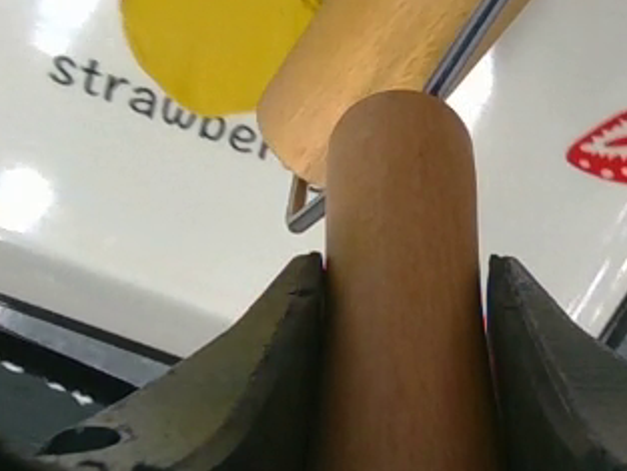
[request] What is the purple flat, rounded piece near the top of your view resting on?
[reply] The flat, rounded piece is yellow, not purple, and it is resting on a shiny white surface.
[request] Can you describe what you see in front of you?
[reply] My gripper is holding a smooth brown cylindrical handle, joined to a metal rod with a tan roller at the top. Below it is a shiny white surface with printed lettering and a red strawberry picture, and a flat yellow piece lies near the roller. A dark edge runs along the lower left.
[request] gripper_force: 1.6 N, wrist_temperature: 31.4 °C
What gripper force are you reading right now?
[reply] My gripper force reading is 1.6 N.
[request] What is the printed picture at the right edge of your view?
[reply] It looks like a red strawberry with white dots, partly cut off by the edge of the view.
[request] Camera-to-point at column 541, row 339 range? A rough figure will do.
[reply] Around 101 millimetres
